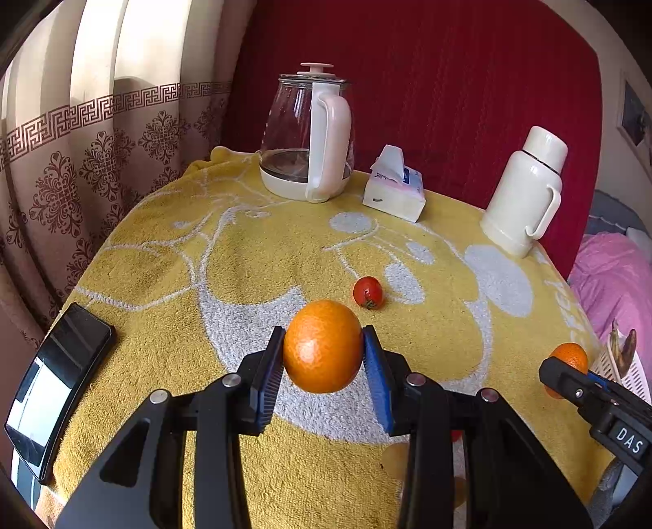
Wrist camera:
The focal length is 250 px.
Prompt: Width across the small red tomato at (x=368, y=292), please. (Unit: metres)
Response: approximately 0.028 m

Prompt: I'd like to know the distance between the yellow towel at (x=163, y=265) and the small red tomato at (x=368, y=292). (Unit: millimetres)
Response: approximately 207 mm

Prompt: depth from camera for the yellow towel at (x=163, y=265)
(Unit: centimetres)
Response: approximately 22.3 cm

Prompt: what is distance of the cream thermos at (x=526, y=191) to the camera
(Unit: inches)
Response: approximately 12.3 in

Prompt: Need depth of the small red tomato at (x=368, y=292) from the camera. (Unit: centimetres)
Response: approximately 21.8 cm

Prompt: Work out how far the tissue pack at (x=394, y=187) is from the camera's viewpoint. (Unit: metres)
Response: approximately 0.350 m

